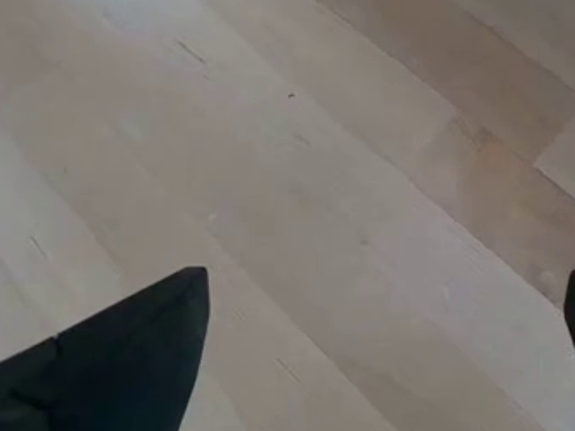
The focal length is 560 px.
Question: For pixel x=69, y=114 and pixel x=555, y=195, how much farther from the camera is the first? Roughly is fine.
Answer: About 8 cm further away.

Question: I'd like the distance from the camera to pixel x=479, y=119. Roughly is fine.
Answer: Its depth is about 29 cm.

Question: Quick one: depth of pixel x=223, y=30? Roughly is fine.
Answer: I'd say 34 cm.

Question: Give me the range from the camera to pixel x=451, y=23. Roughly is fine.
Answer: Somewhere near 31 cm.

